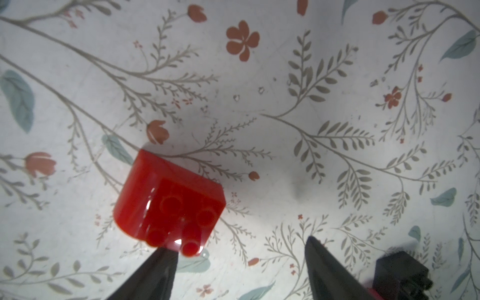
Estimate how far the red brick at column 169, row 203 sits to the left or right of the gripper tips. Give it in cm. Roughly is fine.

From here, 3 cm left.

